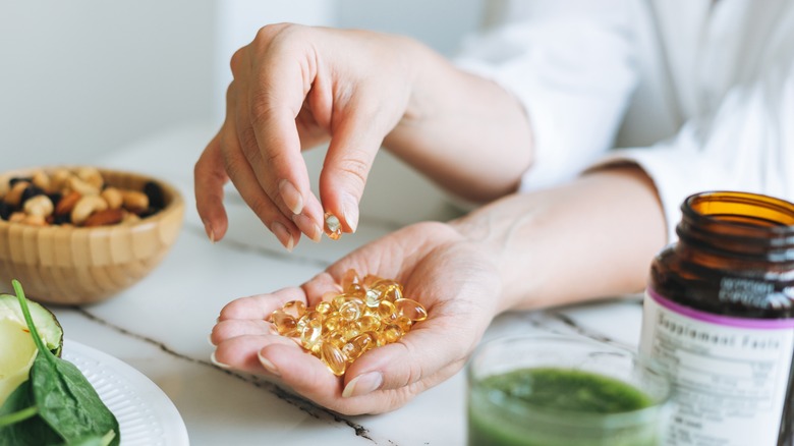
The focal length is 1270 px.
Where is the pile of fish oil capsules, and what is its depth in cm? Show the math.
Pixel: (349, 319)
Opposite edges: (280, 333), (420, 304)
Size in pixels = √((420 − 280)² + (333 − 304)²) = 143 px
True size ≈ 7.0 cm
Depth = focal length × true size / size in pixels = 1270 × 7.0 / 143 = 62.2 cm
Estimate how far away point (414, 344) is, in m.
0.581
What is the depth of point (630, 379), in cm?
50.7
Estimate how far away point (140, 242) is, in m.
0.692
